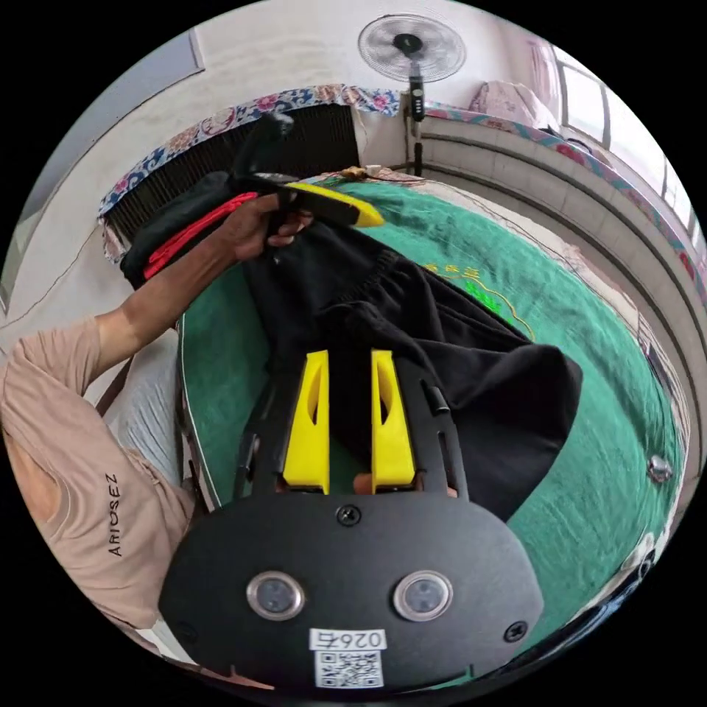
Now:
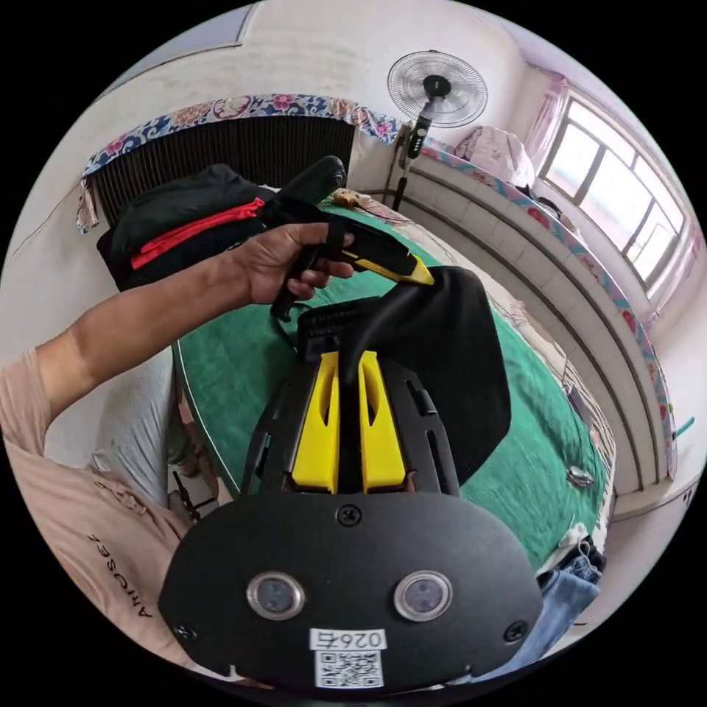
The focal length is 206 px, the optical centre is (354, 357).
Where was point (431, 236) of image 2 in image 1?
[456, 190]
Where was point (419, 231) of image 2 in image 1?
[440, 187]
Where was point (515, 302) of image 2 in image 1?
[568, 245]
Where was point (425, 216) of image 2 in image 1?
[451, 179]
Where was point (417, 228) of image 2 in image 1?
[438, 185]
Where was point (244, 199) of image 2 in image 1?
[234, 193]
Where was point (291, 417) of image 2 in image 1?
on the gripper
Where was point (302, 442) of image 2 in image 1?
moved
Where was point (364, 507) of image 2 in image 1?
on the gripper
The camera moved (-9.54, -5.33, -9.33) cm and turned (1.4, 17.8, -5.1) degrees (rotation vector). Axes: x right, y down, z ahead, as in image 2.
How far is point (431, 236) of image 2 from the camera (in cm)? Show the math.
In image 1: (456, 190)
Lens distortion: too large to triangulate
Depth ≈ 74.3 cm
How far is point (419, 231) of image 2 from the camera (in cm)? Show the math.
In image 1: (440, 187)
Lens distortion: too large to triangulate
Depth ≈ 73.5 cm
